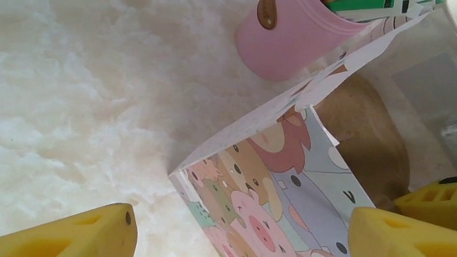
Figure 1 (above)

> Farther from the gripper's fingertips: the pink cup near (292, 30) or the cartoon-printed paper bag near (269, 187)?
The pink cup
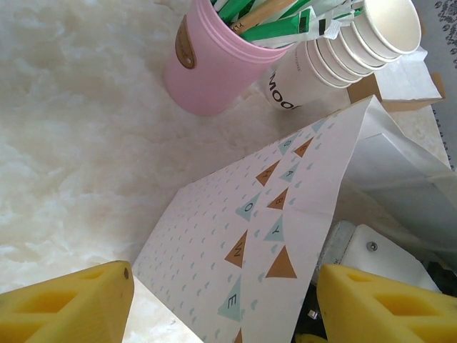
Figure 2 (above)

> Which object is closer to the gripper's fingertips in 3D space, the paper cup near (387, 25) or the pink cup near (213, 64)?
The pink cup
